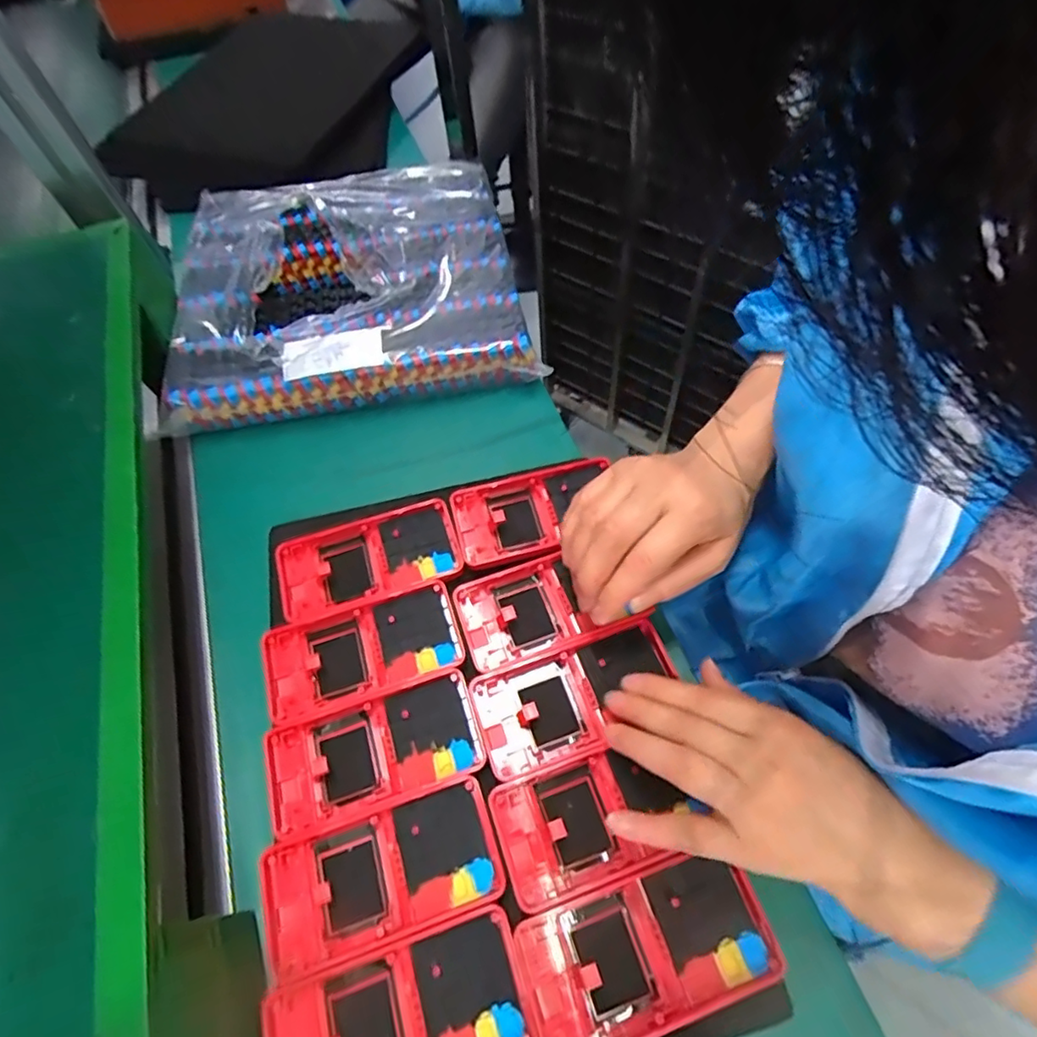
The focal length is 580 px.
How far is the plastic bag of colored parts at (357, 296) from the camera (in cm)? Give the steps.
Endpoints: (163, 428), (546, 367)
Physical size ≈ 35.2 cm
Size in the image = √((546 − 163)² + (428 − 367)²) = 388 px
Depth = focal length × physical size ÷ size in the image = 580 × 35.2 ÷ 388 = 52.6 cm
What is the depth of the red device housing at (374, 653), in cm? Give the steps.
Endpoints: (265, 680), (458, 626)
Physical size ≈ 13.0 cm
Size in the image = √((458 − 265)² + (680 − 626)²) = 200 px
Depth = focal length × physical size ÷ size in the image = 580 × 13.0 ÷ 200 = 37.7 cm
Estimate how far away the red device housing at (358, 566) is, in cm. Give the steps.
Endpoints: (278, 587), (456, 532)
Physical size ≈ 13.1 cm
Size in the image = √((456 − 278)² + (587 − 532)²) = 186 px
Depth = focal length × physical size ÷ size in the image = 580 × 13.1 ÷ 186 = 40.8 cm
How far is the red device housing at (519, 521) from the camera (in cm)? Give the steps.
Endpoints: (448, 502), (609, 463)
Physical size ≈ 12.0 cm
Size in the image = √((609 − 448)² + (502 − 463)²) = 166 px
Depth = focal length × physical size ÷ size in the image = 580 × 12.0 ÷ 166 = 41.9 cm
